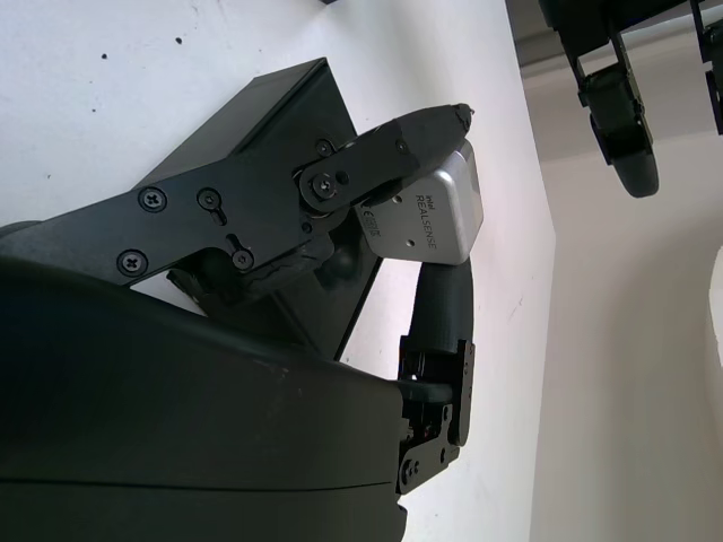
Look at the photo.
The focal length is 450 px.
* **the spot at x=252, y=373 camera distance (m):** 0.065
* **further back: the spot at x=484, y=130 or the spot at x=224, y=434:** spot at x=484, y=130
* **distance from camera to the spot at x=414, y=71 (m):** 0.328
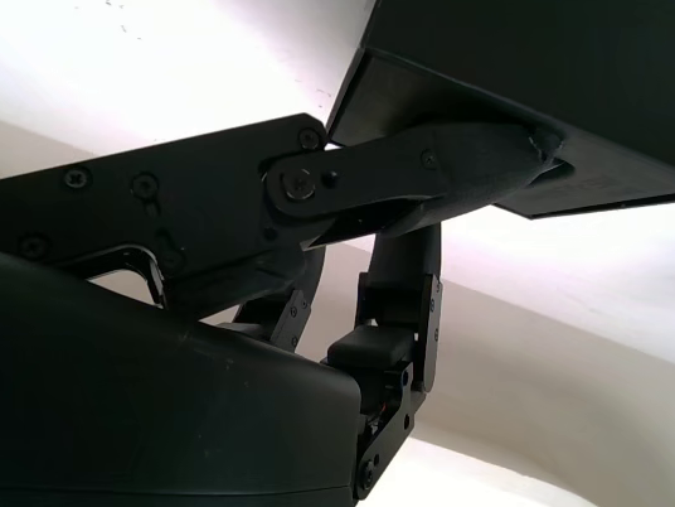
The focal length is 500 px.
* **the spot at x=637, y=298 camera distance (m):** 0.383
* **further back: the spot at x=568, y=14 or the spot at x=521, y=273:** spot at x=521, y=273
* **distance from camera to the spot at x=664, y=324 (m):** 0.438
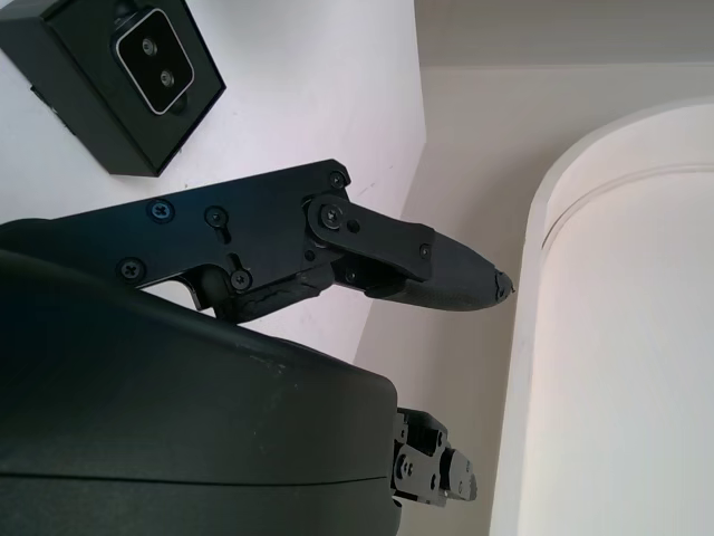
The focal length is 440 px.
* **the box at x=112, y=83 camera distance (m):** 0.213
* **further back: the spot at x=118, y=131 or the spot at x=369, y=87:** spot at x=369, y=87
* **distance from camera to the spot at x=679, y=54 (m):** 1.193
